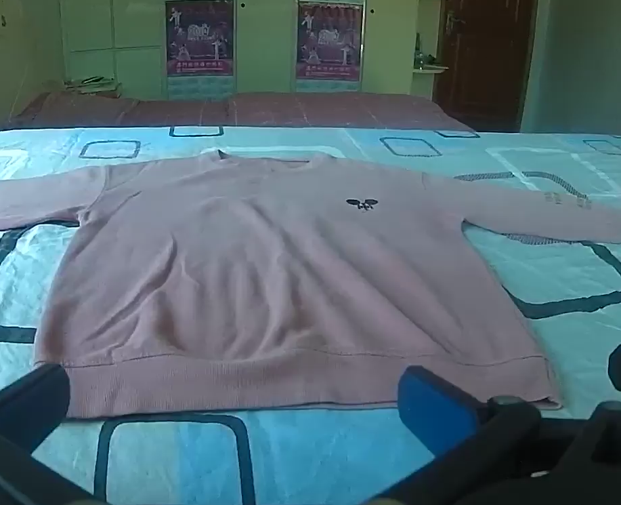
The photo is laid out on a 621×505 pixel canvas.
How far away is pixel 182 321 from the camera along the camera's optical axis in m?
0.451

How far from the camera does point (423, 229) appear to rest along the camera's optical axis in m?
0.659

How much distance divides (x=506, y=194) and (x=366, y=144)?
11.50 inches

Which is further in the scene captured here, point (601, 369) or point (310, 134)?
point (310, 134)

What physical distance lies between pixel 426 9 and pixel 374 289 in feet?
10.297

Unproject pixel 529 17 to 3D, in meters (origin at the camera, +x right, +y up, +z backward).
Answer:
(1.734, 1.762, -3.335)

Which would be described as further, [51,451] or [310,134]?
[310,134]

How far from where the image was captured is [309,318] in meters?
0.471

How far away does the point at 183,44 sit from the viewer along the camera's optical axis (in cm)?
262.8

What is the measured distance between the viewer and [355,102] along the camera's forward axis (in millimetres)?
2233

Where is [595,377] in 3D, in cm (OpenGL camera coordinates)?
(28.4, -12.0, -43.1)

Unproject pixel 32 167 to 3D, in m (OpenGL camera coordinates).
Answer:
(-0.459, 0.143, -0.744)

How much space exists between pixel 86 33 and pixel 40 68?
0.554 metres

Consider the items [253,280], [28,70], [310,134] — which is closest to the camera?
[253,280]

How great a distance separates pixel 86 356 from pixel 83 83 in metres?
2.603

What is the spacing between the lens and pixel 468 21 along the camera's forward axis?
3270 mm

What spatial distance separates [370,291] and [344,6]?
261.7 centimetres

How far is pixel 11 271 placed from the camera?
487 millimetres

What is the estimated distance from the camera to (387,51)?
286.2 centimetres

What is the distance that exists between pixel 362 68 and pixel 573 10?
1736 mm

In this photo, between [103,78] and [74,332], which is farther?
[103,78]

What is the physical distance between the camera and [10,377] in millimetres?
359

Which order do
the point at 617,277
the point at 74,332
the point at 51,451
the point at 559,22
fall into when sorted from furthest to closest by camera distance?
the point at 559,22 → the point at 617,277 → the point at 74,332 → the point at 51,451
